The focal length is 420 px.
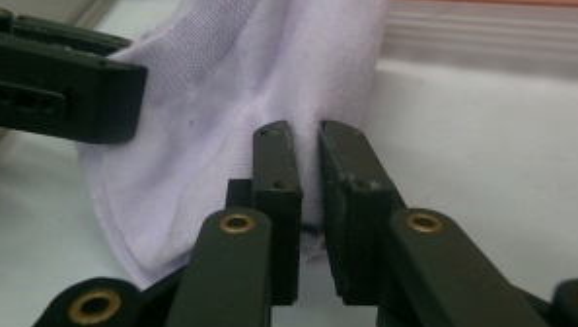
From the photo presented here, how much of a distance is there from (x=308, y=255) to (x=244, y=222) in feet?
0.138

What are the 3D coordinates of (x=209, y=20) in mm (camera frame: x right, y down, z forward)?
(-21, -37, 107)

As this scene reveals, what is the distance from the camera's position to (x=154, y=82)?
0.366ft

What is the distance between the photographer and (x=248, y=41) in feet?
0.369

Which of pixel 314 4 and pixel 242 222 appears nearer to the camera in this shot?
pixel 242 222

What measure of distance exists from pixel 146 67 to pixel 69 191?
0.076m

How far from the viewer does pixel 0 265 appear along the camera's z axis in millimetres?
147

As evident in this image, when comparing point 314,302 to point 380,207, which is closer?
point 380,207

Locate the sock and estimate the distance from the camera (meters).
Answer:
(269,59), 0.114 meters

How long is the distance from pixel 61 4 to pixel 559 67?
0.804ft

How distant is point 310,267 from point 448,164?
0.051 metres

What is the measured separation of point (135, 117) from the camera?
0.110 meters

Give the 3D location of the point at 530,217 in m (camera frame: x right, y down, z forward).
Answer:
(0.061, 0.014, 0.111)

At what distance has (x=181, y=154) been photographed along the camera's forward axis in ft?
0.385

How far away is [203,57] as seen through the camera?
112 mm

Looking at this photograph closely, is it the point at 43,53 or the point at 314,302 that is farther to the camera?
the point at 314,302

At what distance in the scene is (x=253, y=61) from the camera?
114 millimetres

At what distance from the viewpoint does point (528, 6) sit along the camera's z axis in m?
0.148
